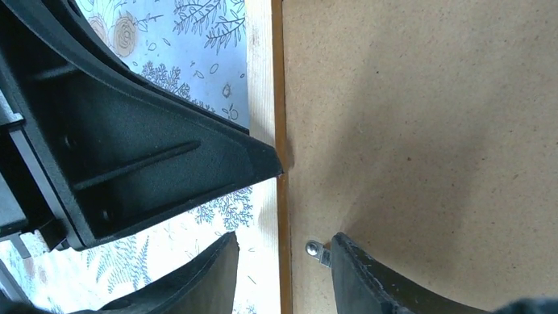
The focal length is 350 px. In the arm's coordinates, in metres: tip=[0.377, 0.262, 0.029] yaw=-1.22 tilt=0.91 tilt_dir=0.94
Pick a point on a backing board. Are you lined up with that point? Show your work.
Backing board: at (465, 121)
Where the gripper would land if it went straight down: (316, 228)
Offset right in the image ~ 0.063 m
Offset up in the image ~ 0.048 m
Image right, in the arm's axes = (cos(yaw), sin(yaw)) = (cos(-1.22), sin(-1.22)) = (0.344, -0.939)
Image up, in the arm's axes = (-sin(yaw), cos(yaw)) = (0.939, 0.344)
Move = offset right * image right + offset up * image up = 0.063 * (0.344, -0.939) + 0.048 * (0.939, 0.344) = (0.067, -0.043) m
Target = tip + move = (0.377, 0.262) + (0.067, -0.043) = (0.444, 0.219) m
Distance to move = sqrt(0.067**2 + (-0.043)**2) = 0.080 m
Lined up (within 0.02 m)? 0.080 >= 0.02, so no
